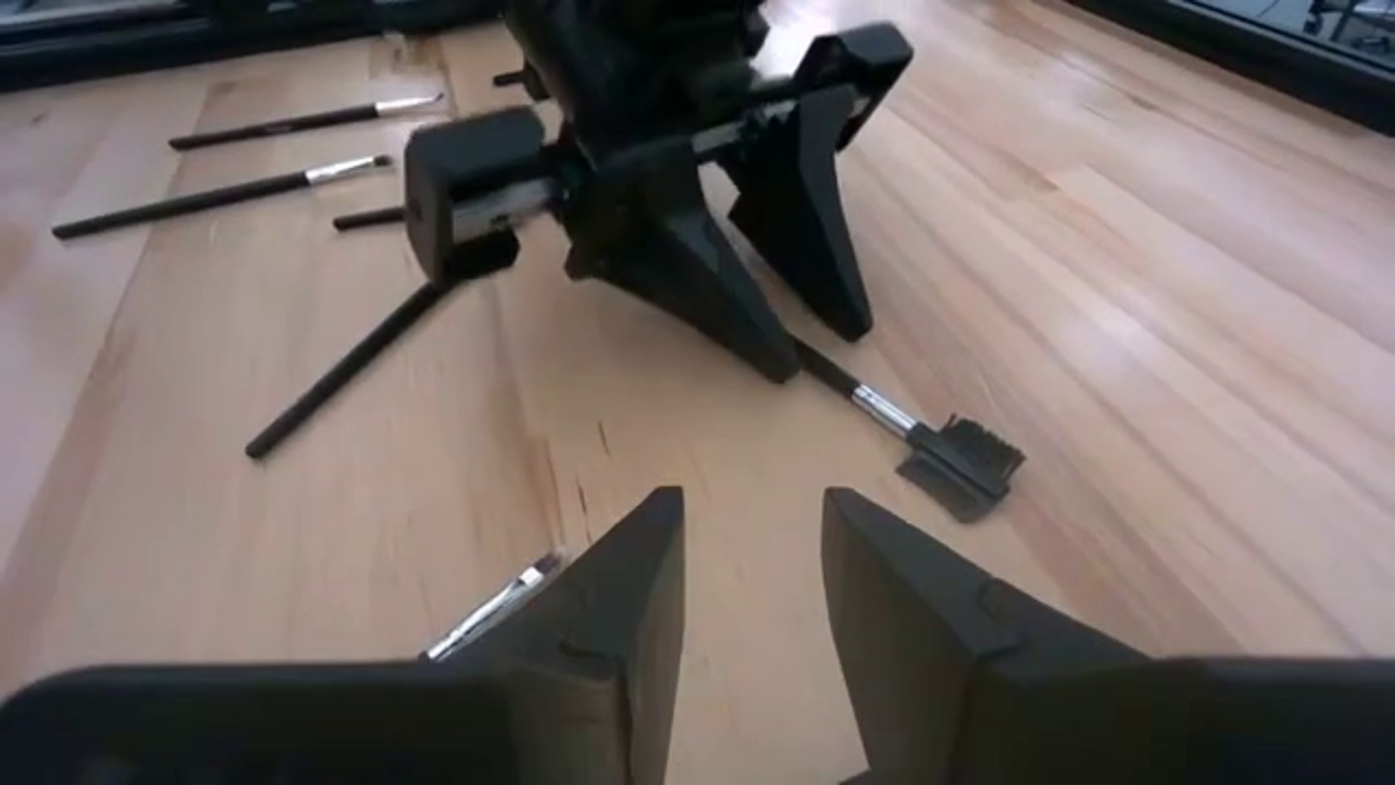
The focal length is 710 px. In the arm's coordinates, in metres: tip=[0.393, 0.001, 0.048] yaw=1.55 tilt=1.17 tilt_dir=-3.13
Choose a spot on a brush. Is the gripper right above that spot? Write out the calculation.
Brush: pixel (962, 465)
Going straight down, the gripper lands at: (758, 693)
Error right in the picture ≈ 0.059 m
Error up in the picture ≈ 0.059 m
Picture right, in the arm's axes = (cos(yaw), sin(yaw)) = (cos(1.55), sin(1.55)) = (0.021, 1.000)
Picture up, in the arm's axes = (-sin(yaw), cos(yaw)) = (-1.000, 0.021)
Move = error right * picture right + error up * picture up = 0.059 * (0.021, 1.000) + 0.059 * (-1.000, 0.021) = (-0.058, 0.060) m
New position = tip + move = (0.393, 0.001) + (-0.058, 0.060) = (0.335, 0.061) m
Distance to move = sqrt((-0.058)^2 + 0.060^2) = 0.083 m
Lined up (within 0.02 m)? 0.083 >= 0.02, so no
